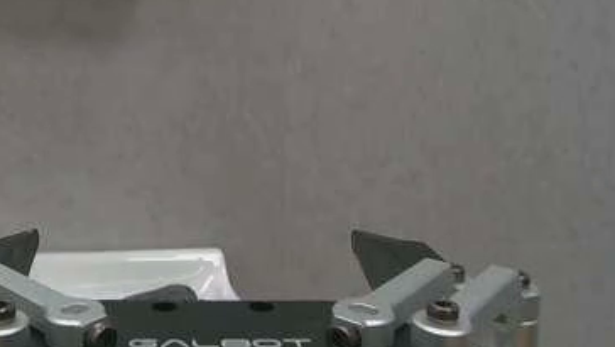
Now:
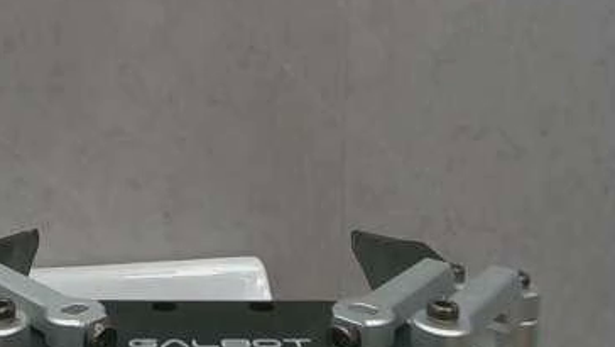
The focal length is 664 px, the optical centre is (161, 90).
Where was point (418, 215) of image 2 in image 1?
[340, 222]
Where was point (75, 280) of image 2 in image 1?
[87, 260]
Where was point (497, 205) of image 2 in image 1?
[400, 215]
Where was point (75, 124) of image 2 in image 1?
[89, 150]
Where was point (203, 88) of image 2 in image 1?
[180, 126]
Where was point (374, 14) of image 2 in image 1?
[304, 74]
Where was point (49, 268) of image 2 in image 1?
[69, 253]
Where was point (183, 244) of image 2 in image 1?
[165, 238]
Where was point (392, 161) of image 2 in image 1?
[320, 181]
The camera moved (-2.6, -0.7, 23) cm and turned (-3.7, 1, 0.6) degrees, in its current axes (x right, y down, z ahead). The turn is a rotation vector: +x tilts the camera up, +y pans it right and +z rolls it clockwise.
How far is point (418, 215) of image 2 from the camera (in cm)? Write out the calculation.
In image 1: (340, 222)
Lens distortion: small
Corrected for the turn = (340, 222) rotated by (3.7, -1, -0.6) degrees = (327, 176)
Parallax in x = 327 − 418 = -91 px
Pixels from centre = 327 − 161 = 166 px
Depth = (focal length × move right − pixels from centre × move ahead) / parallax = (664 × (-2.6) − 166 × 23) / (-91) = (-1726.4 − 3818) / (-91) = -5544.4 / (-91) = 60.9 cm
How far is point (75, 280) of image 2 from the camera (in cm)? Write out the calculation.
In image 1: (87, 260)
Lens distortion: small
Corrected for the turn = (87, 260) rotated by (3.7, -1, -0.6) degrees = (78, 216)
Parallax in y = 216 − 280 = -64 px
Pixels from centre = 216 − 90 = 126 px
Depth = (focal length × move down − pixels from centre × move ahead) / parallax = (664 × (-0.7) − 126 × 23) / (-64) = (-464.8 − 2898) / (-64) = -3362.8 / (-64) = 52.5 cm
